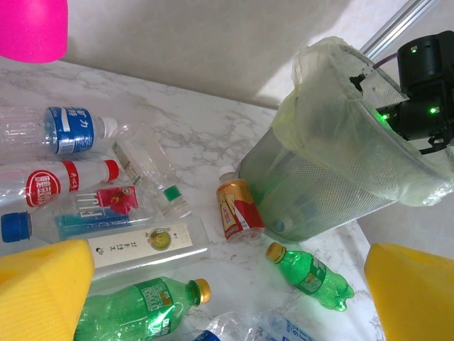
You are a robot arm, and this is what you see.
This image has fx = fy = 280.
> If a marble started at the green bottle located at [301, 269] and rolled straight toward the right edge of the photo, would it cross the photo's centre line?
no
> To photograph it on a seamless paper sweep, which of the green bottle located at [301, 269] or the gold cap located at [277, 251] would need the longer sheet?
the green bottle
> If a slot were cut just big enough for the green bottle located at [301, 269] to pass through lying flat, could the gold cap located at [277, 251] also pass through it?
yes
